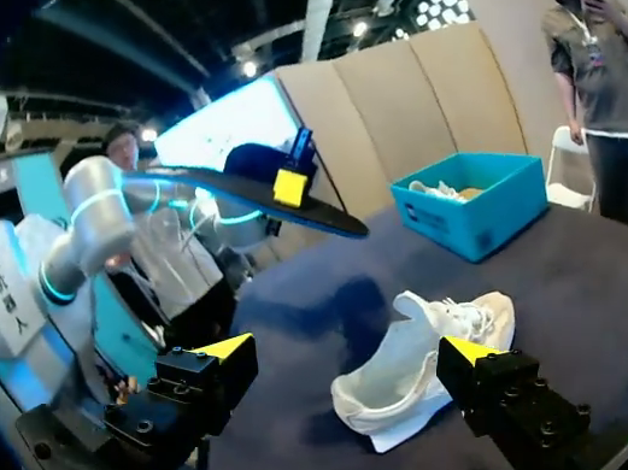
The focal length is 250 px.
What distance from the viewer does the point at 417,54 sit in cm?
192.9

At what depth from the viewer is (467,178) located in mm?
762

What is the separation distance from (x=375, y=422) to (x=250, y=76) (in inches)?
259.88

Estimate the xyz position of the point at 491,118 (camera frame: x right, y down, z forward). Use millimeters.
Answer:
(1792, -1263, 1974)

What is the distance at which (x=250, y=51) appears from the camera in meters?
4.817

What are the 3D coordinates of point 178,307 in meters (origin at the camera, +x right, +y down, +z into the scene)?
(-0.758, 0.386, 1.224)

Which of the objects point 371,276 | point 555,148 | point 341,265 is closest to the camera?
point 371,276

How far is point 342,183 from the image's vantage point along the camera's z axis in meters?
2.086

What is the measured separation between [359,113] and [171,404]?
246.3 cm

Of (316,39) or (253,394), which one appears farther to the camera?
(316,39)

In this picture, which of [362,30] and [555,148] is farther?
[362,30]

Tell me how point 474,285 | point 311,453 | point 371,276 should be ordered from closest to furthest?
point 311,453 < point 474,285 < point 371,276

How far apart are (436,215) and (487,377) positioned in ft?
1.763

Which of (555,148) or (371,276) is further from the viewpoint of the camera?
(555,148)

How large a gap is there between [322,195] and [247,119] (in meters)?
0.861

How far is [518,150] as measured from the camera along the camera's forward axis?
199.4 centimetres

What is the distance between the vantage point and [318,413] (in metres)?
0.330

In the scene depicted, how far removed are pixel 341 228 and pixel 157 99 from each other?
22.091 feet

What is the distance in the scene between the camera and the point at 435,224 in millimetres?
562

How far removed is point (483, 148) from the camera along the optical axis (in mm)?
2154

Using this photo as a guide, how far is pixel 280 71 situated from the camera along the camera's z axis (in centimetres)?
173.0

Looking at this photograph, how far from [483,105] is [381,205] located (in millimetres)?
1580

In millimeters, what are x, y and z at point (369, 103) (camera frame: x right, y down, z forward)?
(487, -1259, 2136)
